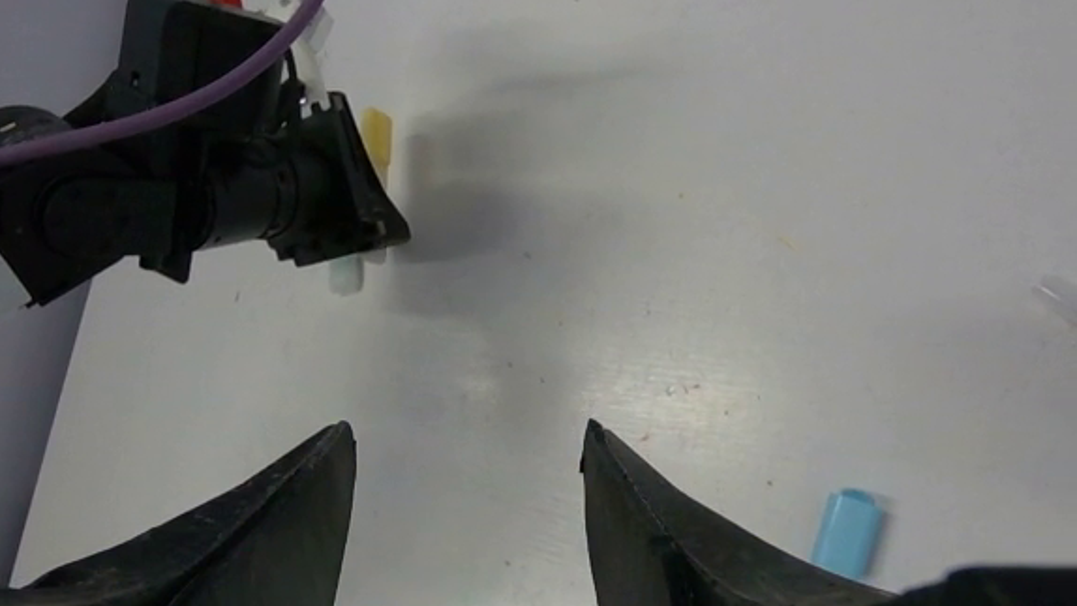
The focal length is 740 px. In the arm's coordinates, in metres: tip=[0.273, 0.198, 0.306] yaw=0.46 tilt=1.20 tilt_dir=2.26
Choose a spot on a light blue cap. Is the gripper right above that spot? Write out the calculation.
Light blue cap: pixel (849, 530)
Going straight down, the gripper lands at: (762, 515)
Error right in the picture ≈ 0.043 m
Error up in the picture ≈ -0.009 m
Picture right, in the arm's axes = (cos(yaw), sin(yaw)) = (cos(0.46), sin(0.46)) = (0.896, 0.444)
Picture up, in the arm's axes = (-sin(yaw), cos(yaw)) = (-0.444, 0.896)
Move = error right × picture right + error up × picture up = 0.043 × (0.896, 0.444) + (-0.009) × (-0.444, 0.896) = (0.043, 0.011) m
Target = tip + move = (0.273, 0.198) + (0.043, 0.011) = (0.316, 0.209) m
Distance to move = √(0.043² + 0.011²) = 0.044 m
Lined up (within 0.02 m)? 0.044 ≥ 0.02, so no
